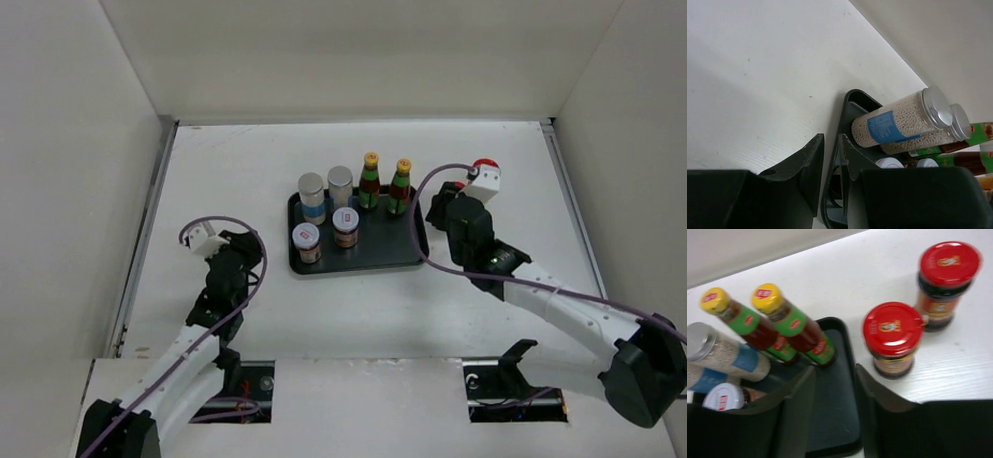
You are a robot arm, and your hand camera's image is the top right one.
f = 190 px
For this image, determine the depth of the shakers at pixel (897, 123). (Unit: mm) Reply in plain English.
The camera sees the shakers at pixel (897, 123) at a depth of 265 millimetres.
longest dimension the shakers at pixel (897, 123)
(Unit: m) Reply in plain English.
The estimate for the length of the shakers at pixel (897, 123) is 0.154 metres.
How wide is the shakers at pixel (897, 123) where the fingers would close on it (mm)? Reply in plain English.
The shakers at pixel (897, 123) is roughly 55 millimetres across.
